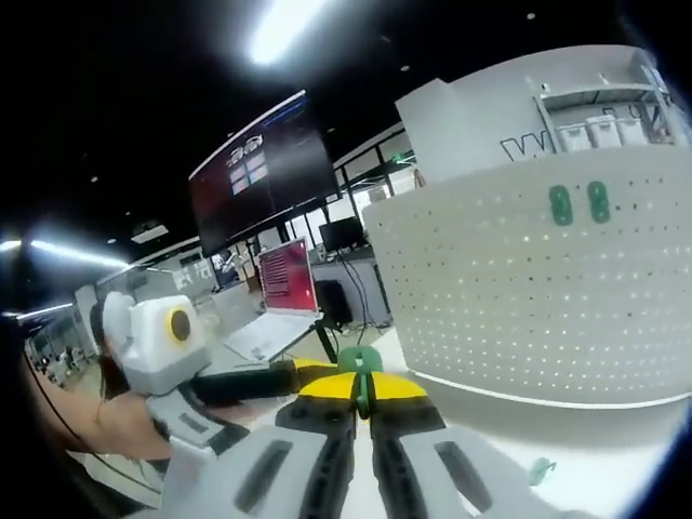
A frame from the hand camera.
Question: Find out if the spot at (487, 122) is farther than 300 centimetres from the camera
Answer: no

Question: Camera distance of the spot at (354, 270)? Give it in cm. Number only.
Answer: 266.1

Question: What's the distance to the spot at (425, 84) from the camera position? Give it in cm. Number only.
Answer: 215.1

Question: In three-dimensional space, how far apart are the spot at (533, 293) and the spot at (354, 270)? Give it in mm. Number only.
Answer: 2450

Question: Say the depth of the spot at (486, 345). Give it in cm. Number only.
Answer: 30.5

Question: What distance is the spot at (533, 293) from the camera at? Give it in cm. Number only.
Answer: 22.7

